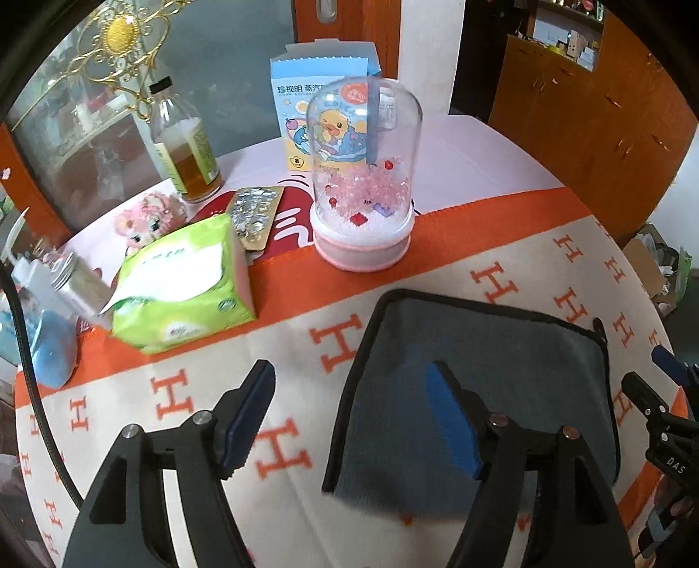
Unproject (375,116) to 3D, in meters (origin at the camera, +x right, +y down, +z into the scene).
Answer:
(0.019, -0.124, 0.156)

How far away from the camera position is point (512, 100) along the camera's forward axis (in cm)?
129.3

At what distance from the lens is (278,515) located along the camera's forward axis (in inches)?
6.20

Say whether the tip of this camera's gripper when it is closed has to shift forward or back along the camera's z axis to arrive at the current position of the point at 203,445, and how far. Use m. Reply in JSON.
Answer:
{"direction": "back", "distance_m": 0.070}

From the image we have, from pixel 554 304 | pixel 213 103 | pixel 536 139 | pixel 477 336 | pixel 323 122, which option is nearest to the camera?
pixel 323 122

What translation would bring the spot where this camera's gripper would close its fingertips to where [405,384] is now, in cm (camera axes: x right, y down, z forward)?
(4.5, 3.5, 6.9)

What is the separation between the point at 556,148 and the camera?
1.184 meters

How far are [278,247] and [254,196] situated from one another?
102 millimetres

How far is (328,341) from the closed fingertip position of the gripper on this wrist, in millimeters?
107

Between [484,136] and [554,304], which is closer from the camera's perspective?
[554,304]

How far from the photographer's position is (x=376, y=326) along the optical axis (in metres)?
0.213

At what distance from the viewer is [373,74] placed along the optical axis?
0.783 feet

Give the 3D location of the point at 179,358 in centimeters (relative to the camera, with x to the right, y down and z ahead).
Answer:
(-16.7, 6.2, 22.5)

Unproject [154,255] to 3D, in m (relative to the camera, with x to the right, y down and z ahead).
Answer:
(-0.180, -0.037, 0.202)

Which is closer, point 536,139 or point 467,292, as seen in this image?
point 467,292

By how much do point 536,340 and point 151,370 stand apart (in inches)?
15.32

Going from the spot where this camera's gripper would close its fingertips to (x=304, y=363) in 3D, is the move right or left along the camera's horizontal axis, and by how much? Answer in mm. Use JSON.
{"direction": "left", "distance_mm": 37}

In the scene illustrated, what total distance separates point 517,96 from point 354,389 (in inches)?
86.11

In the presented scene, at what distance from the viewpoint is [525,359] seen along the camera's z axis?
20.6cm

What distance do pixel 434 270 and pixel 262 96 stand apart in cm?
46.8

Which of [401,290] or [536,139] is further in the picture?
[536,139]

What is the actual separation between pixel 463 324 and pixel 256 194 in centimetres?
30.2

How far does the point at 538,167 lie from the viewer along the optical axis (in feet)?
1.334

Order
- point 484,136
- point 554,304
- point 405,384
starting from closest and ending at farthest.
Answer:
point 405,384 < point 554,304 < point 484,136

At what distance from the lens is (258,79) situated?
0.369 m

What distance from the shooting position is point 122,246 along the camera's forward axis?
0.313 meters

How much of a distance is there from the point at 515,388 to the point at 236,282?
0.841ft
